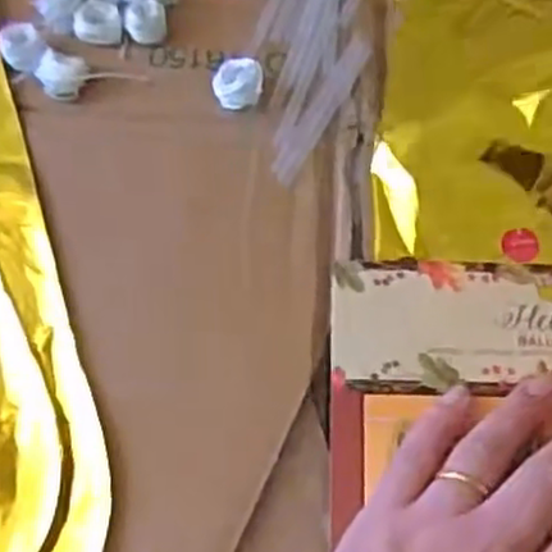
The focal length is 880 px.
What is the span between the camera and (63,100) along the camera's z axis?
39.7 centimetres

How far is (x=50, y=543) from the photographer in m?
0.31

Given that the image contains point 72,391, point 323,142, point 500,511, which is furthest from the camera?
point 323,142

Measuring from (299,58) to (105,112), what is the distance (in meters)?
0.09

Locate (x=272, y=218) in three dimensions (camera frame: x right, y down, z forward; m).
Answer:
(-0.001, -0.024, 0.369)

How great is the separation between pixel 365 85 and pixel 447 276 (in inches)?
3.95

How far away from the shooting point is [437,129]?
37.6 centimetres

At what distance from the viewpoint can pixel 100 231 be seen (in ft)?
1.21

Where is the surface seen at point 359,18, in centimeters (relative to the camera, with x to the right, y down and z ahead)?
(4.0, -12.2, 41.6)

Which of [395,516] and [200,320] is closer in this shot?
[395,516]

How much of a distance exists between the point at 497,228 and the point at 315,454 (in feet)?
0.39

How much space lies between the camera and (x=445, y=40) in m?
0.40

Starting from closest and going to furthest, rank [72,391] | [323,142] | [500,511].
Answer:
[500,511], [72,391], [323,142]

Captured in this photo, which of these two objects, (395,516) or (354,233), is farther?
(354,233)

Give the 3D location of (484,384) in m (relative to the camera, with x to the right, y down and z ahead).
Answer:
(0.080, 0.041, 0.334)

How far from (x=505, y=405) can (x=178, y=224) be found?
0.15m

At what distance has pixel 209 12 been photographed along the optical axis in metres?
0.42

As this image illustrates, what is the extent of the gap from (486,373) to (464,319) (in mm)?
23

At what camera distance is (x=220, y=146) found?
38.5 centimetres

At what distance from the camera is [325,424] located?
332 millimetres

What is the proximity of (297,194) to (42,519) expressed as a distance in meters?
0.16

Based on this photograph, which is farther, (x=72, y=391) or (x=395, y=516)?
(x=72, y=391)

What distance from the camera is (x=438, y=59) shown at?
0.40 metres
